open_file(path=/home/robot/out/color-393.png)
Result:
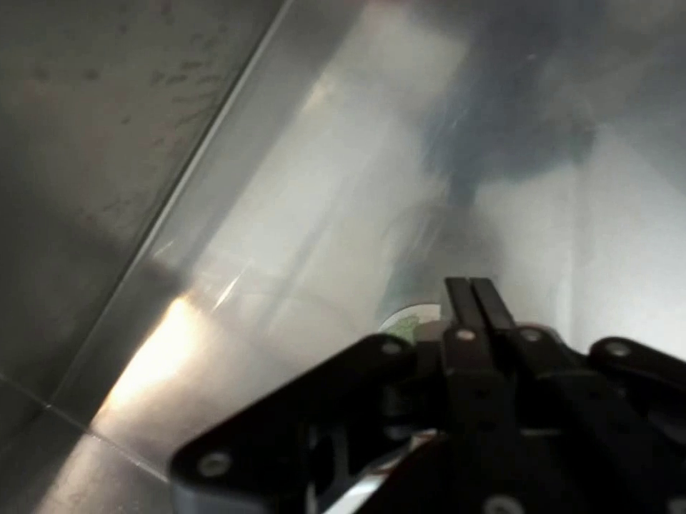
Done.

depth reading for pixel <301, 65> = 21.0 cm
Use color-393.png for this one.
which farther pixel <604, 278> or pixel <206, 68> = pixel <604, 278>
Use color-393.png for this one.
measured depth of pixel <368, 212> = 23.2 cm
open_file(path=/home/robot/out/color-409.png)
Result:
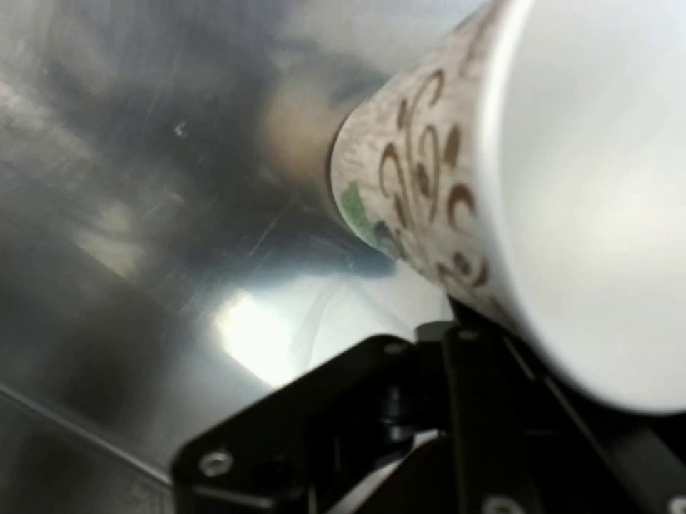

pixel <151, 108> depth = 16.6 cm
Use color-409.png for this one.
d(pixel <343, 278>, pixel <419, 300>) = 3.3 cm
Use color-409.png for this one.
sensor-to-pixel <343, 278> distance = 19.8 cm
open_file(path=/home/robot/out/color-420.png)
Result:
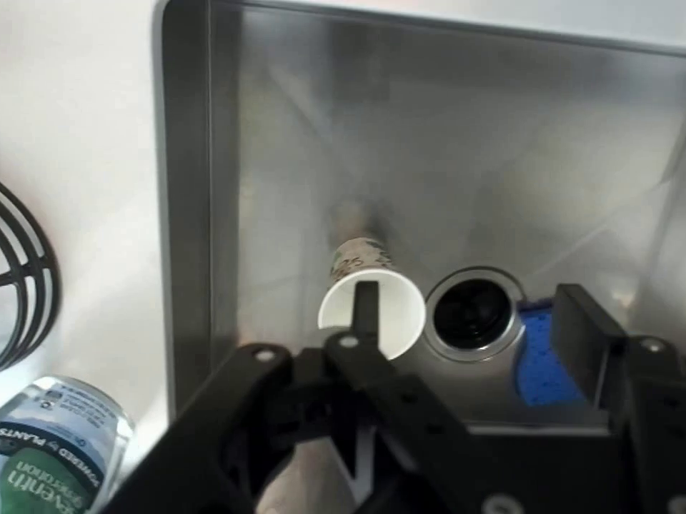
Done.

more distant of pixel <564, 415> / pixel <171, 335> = pixel <564, 415>
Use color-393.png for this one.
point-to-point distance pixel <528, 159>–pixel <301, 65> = 9.8 cm
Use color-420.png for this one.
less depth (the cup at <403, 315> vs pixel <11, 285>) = pixel <11, 285>
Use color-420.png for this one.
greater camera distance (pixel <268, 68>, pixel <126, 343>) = pixel <268, 68>
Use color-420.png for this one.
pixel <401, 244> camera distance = 53.2 cm
